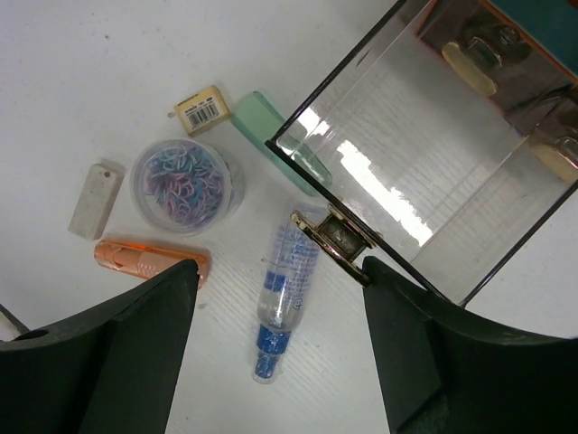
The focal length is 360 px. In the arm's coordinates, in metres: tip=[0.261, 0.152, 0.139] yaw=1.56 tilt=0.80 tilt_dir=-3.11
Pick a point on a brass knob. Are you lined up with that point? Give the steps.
Brass knob: pixel (339, 235)
Spot straight below the gripper: (290, 238)
Gap right in the image ~ 0.024 m
Gap up in the image ~ 0.014 m
Image right, in the arm's axes = (cos(yaw), sin(yaw)) = (cos(1.56), sin(1.56)) = (0.011, 1.000)
Image up, in the arm's axes = (-sin(yaw), cos(yaw)) = (-1.000, 0.011)
Move = gap right * image right + gap up * image up = 0.024 * (0.011, 1.000) + 0.014 * (-1.000, 0.011) = (-0.014, 0.024) m
Goal = tip + move = (0.261, 0.152) + (-0.014, 0.024) = (0.247, 0.176) m
Length of the move = sqrt((-0.014)**2 + 0.024**2) = 0.028 m
Lined up (within 0.02 m)? 0.028 >= 0.02, so no
